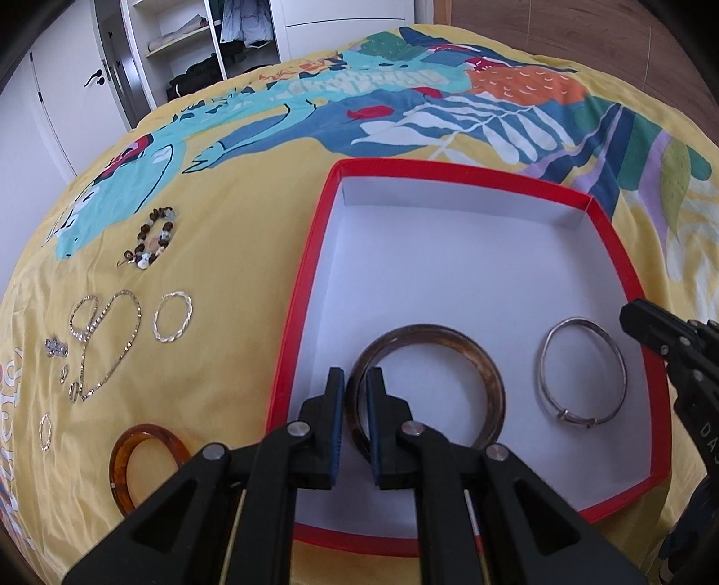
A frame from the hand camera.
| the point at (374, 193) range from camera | 0.186 meters |
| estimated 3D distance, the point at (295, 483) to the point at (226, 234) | 0.189 meters |
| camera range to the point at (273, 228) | 0.193 meters |
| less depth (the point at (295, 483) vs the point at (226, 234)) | The point at (295, 483) |
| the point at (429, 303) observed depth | 0.153 meters |
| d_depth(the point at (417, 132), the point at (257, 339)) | 0.105 meters |
